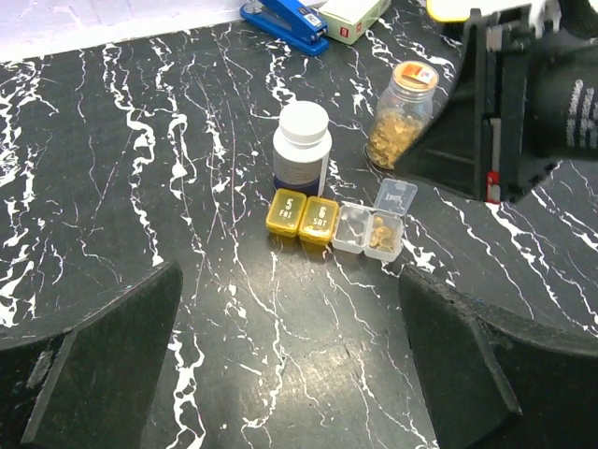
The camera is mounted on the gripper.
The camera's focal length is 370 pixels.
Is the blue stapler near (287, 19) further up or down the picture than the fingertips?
Up.
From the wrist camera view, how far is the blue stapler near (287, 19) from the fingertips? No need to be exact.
About 43cm.
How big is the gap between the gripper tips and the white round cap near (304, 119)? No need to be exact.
About 18cm.
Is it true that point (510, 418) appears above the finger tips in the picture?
No.
